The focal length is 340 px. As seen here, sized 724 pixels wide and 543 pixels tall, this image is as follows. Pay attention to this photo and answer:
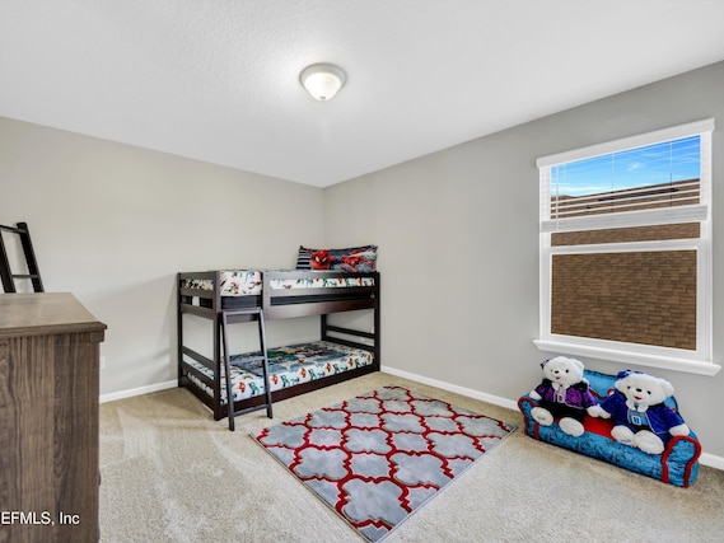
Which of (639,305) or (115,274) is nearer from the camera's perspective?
(639,305)

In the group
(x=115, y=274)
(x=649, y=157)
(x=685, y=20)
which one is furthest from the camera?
(x=115, y=274)

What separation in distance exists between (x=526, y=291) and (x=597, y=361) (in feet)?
2.14

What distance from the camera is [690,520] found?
163cm

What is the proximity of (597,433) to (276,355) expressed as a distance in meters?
2.78

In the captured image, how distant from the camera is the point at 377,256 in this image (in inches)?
152

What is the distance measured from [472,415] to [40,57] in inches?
142

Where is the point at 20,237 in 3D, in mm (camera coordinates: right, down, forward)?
(-2577, -259, 2446)

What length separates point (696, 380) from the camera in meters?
2.09

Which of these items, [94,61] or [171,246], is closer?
[94,61]

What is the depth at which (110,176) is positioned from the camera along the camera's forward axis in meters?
2.87

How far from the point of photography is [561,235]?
104 inches

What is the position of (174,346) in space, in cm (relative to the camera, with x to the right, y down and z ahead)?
(-182, 73, 321)

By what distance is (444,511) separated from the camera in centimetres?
164

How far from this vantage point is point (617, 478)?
194cm

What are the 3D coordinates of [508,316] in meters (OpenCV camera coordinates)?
(1.19, 0.36, 2.85)

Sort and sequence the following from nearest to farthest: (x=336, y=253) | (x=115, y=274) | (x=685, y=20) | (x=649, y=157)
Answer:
(x=685, y=20), (x=649, y=157), (x=115, y=274), (x=336, y=253)

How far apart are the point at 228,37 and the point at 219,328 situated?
1920mm

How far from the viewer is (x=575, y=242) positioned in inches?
102

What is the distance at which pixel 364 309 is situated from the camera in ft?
12.8

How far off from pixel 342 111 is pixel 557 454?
2.68 meters

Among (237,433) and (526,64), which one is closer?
(526,64)

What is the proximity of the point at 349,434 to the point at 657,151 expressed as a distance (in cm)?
273
